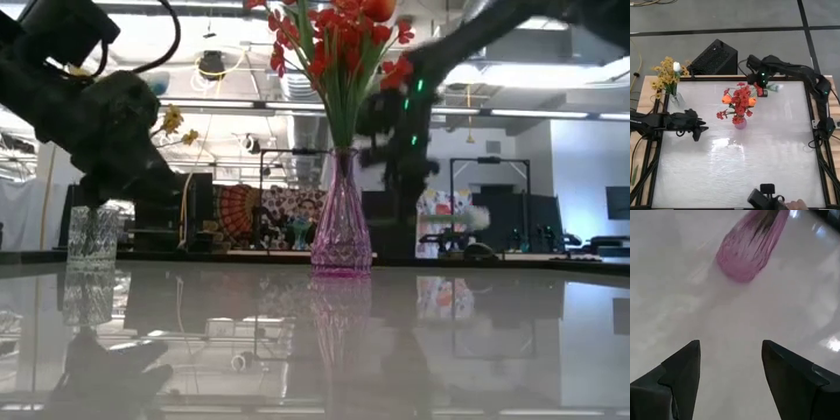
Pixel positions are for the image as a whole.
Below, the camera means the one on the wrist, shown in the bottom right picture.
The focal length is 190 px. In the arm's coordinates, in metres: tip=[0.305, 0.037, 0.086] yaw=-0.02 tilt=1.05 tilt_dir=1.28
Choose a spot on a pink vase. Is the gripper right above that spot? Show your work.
Pink vase: pixel (752, 245)
Spot straight below the gripper: (687, 388)
Gap right in the picture ≈ 0.049 m
Gap up in the picture ≈ 0.161 m
Picture right, in the arm's axes = (cos(yaw), sin(yaw)) = (cos(-0.02), sin(-0.02)) = (1.000, -0.020)
Picture up, in the arm's axes = (-sin(yaw), cos(yaw)) = (0.020, 1.000)
Move = gap right × picture right + gap up × picture up = 0.049 × (1.000, -0.020) + 0.161 × (0.020, 1.000) = (0.052, 0.160) m
Goal = tip + move = (0.305, 0.037) + (0.052, 0.160) = (0.357, 0.197) m
Length of the move = √(0.052² + 0.160²) = 0.168 m
Lined up (within 0.02 m)? 0.168 ≥ 0.02, so no
